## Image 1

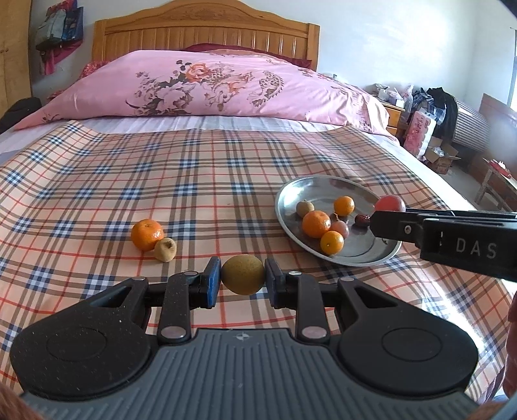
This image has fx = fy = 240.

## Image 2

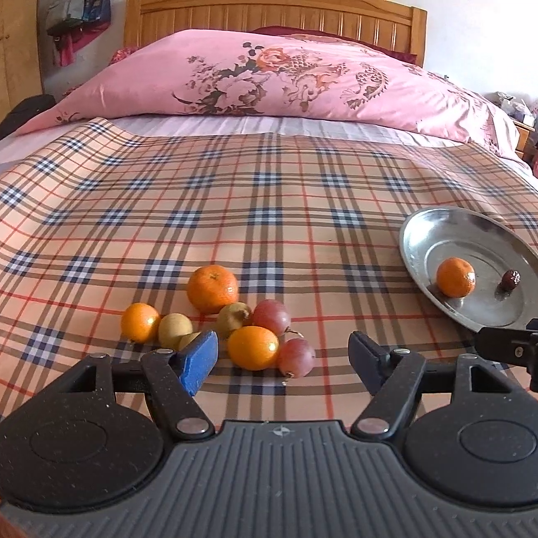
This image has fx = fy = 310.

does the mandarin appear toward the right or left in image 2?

right

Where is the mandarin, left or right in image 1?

left

